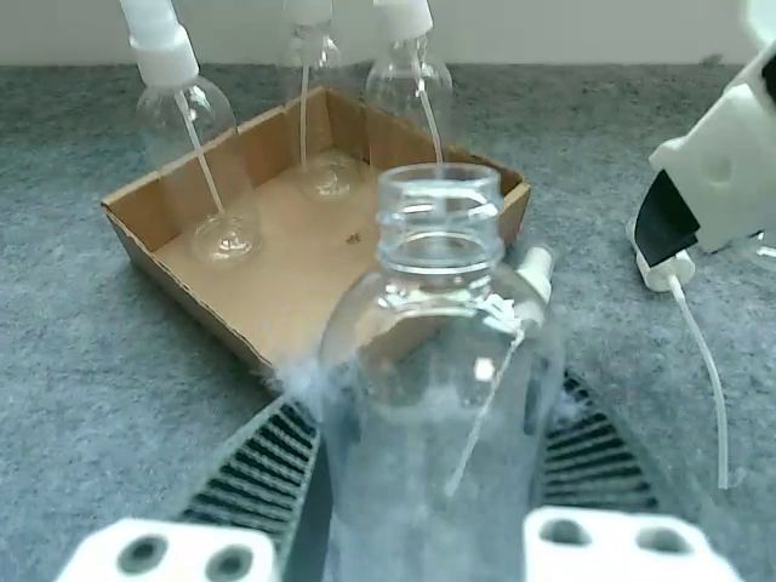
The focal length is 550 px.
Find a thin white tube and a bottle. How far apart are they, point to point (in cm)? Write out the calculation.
Thin white tube: pixel (723, 469), depth: about 21.7 cm
Bottle: pixel (184, 112), depth: about 23.3 cm
Gap in the image plane: about 26.4 cm
Depth gap = 23.3 - 21.7 = 1.6 cm
Distance = sqrt(gap in the image plane^2 + depth gap^2) = sqrt(26.4^2 + 1.6^2) = 26.4 cm
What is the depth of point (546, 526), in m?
0.08
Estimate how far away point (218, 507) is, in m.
0.09
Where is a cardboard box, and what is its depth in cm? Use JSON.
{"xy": [268, 306], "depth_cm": 27.5}
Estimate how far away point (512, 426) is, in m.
0.11
